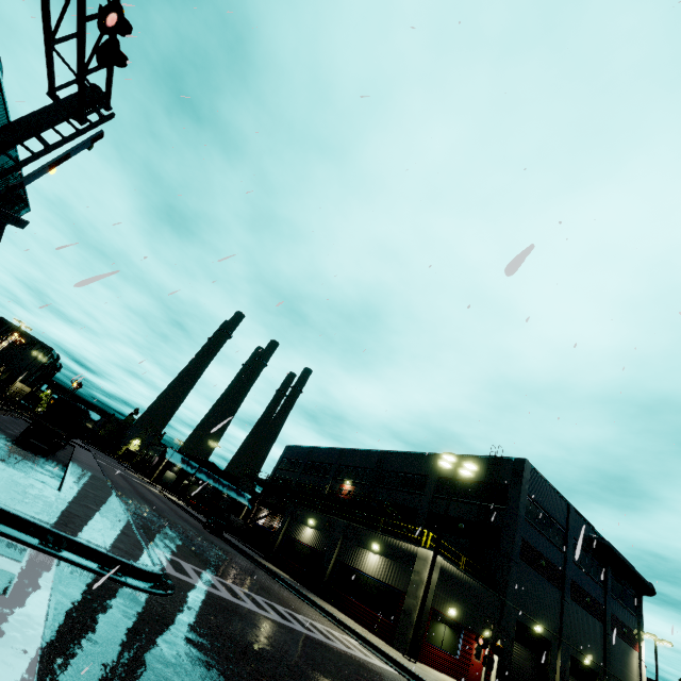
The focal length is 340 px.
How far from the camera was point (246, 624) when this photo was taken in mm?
8719

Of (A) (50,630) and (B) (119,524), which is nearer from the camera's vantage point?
(A) (50,630)

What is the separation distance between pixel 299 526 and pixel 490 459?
17686 millimetres

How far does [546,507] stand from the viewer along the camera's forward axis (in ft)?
92.5

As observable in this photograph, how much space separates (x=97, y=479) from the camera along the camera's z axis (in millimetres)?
20297

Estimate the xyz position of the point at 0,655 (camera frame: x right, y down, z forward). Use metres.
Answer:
(-3.25, 3.02, 3.26)

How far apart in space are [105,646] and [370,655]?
13593mm

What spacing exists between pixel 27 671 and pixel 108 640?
1537 millimetres

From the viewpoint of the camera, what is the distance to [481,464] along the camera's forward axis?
1188 inches

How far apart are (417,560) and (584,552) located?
21.7m

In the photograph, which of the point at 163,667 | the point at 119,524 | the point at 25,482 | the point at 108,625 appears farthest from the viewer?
the point at 119,524

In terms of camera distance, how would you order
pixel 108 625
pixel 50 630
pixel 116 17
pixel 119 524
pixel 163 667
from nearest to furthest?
pixel 50 630 → pixel 163 667 → pixel 108 625 → pixel 116 17 → pixel 119 524

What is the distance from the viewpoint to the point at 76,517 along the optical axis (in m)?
8.61

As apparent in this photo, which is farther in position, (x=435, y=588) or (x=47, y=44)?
(x=435, y=588)

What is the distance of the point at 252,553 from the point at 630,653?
36146 mm

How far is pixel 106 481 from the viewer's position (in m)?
22.2

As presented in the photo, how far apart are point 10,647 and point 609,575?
44521 mm

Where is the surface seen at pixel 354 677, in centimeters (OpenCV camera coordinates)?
(39, 923, 933)

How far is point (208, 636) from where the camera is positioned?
6.51m

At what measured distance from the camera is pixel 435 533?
29016 millimetres

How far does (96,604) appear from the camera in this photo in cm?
533

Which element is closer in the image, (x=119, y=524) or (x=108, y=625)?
(x=108, y=625)

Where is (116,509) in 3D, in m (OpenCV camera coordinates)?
(-8.77, 6.61, 13.34)
